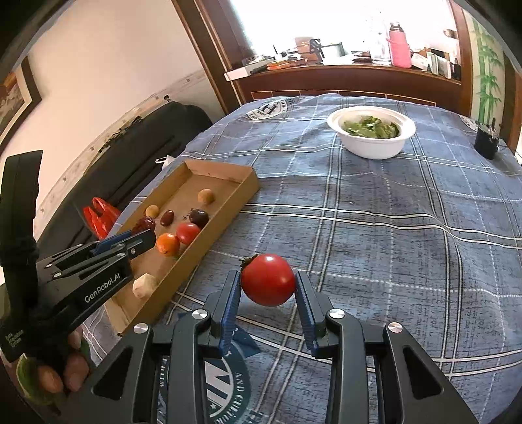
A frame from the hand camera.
- Rebuilding this photo as paper cutout layers, should the tan round fruit at (x=205, y=196) be placed behind the red tomato at (x=267, y=277)?
- Yes
- If this photo were rotated 90 degrees clockwise, would the cardboard tray at (x=173, y=195) end up nearer the top or bottom?
- Top
- Suppose a leash fixed at the camera lets a toy go as far as the red tomato at (x=267, y=277) at most. Could the toy get to the tan round fruit at (x=205, y=196)?
- No
